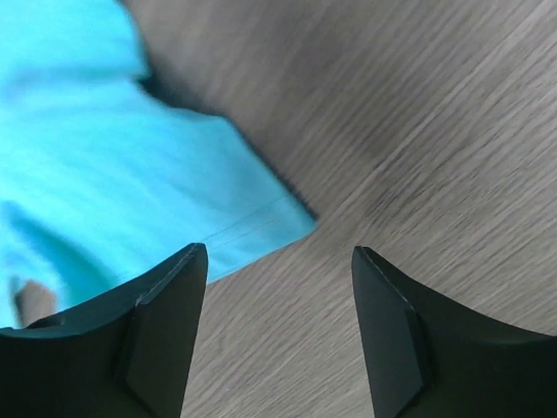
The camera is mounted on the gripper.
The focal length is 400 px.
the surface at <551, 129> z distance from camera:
5.0 in
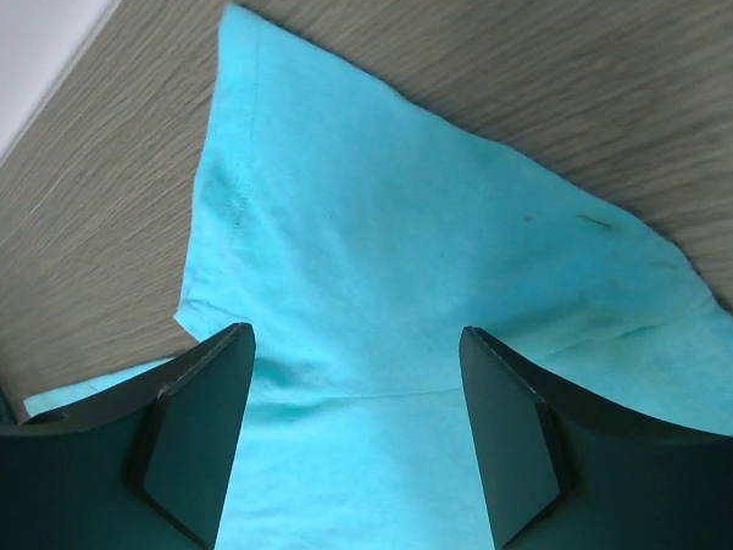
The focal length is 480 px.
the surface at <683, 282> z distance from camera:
4.9 in
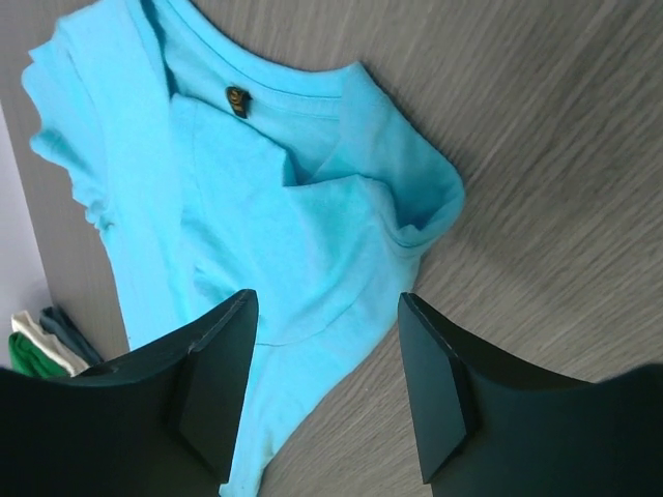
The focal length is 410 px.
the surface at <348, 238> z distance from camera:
8.8 in
